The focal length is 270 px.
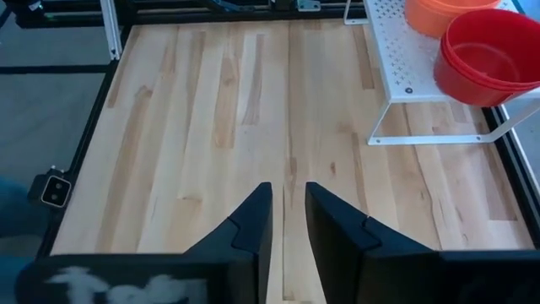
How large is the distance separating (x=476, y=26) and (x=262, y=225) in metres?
0.429

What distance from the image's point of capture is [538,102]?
1.237 ft

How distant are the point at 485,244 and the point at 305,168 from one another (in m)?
0.284

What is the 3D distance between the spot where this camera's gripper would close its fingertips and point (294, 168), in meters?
0.358

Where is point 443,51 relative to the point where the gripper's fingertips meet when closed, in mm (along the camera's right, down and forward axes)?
(200, -137, 218)

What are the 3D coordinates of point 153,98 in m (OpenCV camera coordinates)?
(-0.229, -0.104, 0.550)

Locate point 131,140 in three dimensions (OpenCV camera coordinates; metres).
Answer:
(-0.253, -0.018, 0.507)

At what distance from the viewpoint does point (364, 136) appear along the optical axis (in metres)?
0.486

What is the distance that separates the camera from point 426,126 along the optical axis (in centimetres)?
48.7

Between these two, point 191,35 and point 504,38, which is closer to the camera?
point 504,38

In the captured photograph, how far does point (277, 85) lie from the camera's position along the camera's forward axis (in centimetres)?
54.6

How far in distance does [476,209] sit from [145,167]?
542 mm

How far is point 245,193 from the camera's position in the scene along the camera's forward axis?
0.450 m

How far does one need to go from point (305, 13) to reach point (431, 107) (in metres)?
0.335

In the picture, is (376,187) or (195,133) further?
(195,133)

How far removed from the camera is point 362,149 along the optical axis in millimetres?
475

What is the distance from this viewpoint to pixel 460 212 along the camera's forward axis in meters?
0.417

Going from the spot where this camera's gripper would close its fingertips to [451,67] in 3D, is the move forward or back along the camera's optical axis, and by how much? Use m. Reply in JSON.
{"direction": "forward", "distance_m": 0.211}

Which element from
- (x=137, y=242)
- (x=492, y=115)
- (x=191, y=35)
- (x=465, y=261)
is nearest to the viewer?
(x=465, y=261)

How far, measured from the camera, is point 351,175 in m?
0.455

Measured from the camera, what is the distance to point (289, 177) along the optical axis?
0.459 metres

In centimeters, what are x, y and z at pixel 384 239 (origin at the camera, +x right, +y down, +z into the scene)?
(2.7, 2.1, 6.4)

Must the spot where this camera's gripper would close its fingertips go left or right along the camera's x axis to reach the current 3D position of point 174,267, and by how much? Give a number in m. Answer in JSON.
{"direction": "left", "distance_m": 0.022}

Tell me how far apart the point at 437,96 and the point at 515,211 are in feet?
0.764

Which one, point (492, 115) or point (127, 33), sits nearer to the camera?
point (492, 115)

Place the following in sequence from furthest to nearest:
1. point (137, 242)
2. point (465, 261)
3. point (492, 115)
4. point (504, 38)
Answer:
point (492, 115) > point (137, 242) > point (504, 38) > point (465, 261)

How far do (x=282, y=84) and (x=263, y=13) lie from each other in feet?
0.651
